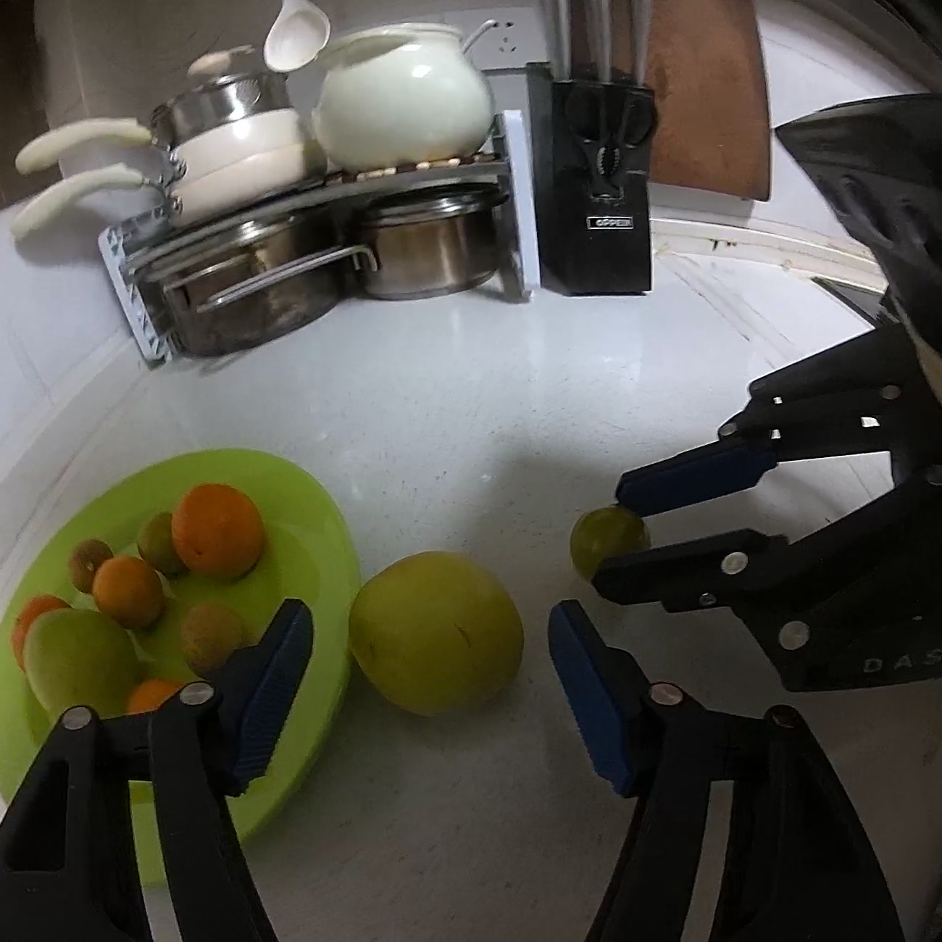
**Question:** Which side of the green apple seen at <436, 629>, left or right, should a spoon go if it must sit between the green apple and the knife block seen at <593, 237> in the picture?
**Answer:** Right.

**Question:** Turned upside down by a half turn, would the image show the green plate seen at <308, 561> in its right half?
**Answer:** Yes.

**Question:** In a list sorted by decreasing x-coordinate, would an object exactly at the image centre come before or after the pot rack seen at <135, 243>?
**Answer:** Before.

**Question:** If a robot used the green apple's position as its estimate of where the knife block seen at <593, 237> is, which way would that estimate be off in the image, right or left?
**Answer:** Left.

